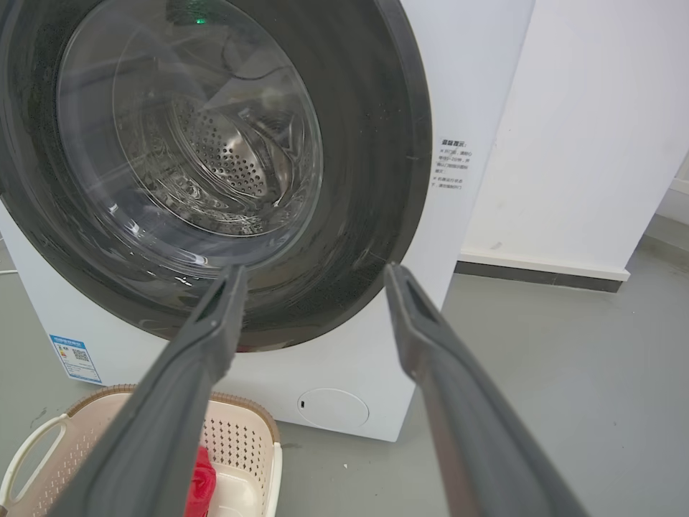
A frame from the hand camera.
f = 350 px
### Along the viewing direction, how far away is the point at 356,293?
1. 0.793 metres 2. 0.378 metres 3. 0.086 metres 4. 0.180 metres
2. 0.378 metres

### Along the viewing direction, how far away is the point at 562,124?
1. 0.088 metres 2. 0.872 metres 3. 0.405 metres 4. 0.189 metres
2. 0.872 metres

### Along the viewing direction, how far away is the white wall seen at 584,129?
1. 0.516 metres 2. 0.872 metres 3. 1.471 metres 4. 2.483 metres
2. 0.872 metres

### Along the viewing direction, how far away is the point at 521,92?
1. 0.840 metres 2. 1.738 metres
1. 0.840 metres

### Along the viewing direction, how far away is the point at 642,293?
1. 0.646 metres 2. 1.112 metres
2. 1.112 metres

